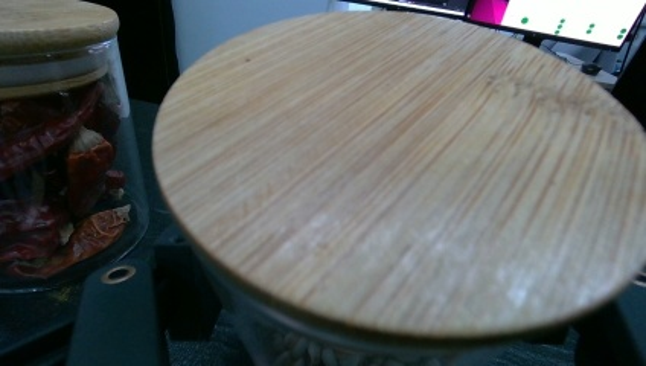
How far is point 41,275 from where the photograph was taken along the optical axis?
0.117m

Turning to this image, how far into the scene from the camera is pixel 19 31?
80 mm

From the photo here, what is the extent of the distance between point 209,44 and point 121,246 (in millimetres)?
1545

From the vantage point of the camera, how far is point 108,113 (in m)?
0.115

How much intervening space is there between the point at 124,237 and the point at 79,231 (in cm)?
1.8

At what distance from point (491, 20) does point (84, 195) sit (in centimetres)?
165.2

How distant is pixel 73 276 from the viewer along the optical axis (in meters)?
0.125

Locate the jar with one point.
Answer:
(396, 176)

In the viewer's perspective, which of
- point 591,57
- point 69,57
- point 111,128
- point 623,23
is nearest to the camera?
point 69,57

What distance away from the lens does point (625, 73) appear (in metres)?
0.966

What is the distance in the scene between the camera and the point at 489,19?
1382mm

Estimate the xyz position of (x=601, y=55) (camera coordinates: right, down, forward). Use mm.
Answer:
(1133, -522, 1334)

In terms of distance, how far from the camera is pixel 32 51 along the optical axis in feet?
0.272

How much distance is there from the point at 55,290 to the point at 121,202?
0.126 ft

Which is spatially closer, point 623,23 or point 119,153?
point 119,153

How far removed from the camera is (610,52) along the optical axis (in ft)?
4.225

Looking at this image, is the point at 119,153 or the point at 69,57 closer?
the point at 69,57

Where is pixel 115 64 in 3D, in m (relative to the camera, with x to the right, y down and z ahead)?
(-0.071, -0.041, 0.113)
